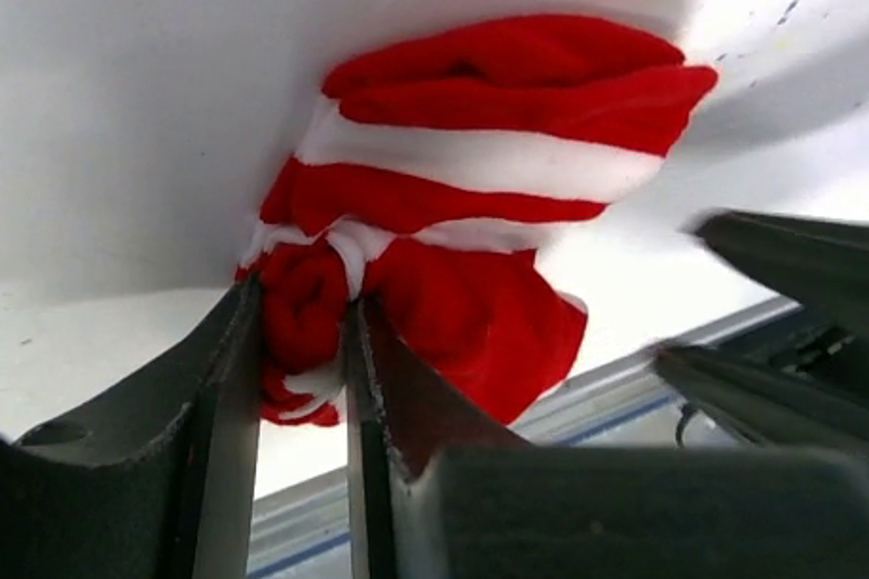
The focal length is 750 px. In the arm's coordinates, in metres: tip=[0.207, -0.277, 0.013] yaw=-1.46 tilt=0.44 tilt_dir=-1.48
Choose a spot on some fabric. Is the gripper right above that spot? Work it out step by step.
Fabric: at (460, 143)
Going straight down, the gripper lands at: (288, 259)
Gap right in the image ~ 0.031 m
Gap up in the image ~ 0.032 m
Image right, in the arm's axes = (cos(yaw), sin(yaw)) = (cos(-1.46), sin(-1.46)) = (0.111, -0.994)
Image up, in the arm's axes = (-sin(yaw), cos(yaw)) = (0.994, 0.111)
Move = gap right * image right + gap up * image up = 0.031 * (0.111, -0.994) + 0.032 * (0.994, 0.111) = (0.035, -0.027) m
Target = tip + move = (0.207, -0.277) + (0.035, -0.027) = (0.242, -0.304) m
Length of the move = sqrt(0.035**2 + (-0.027)**2) = 0.044 m
Lined up (within 0.02 m)? 0.044 >= 0.02, so no
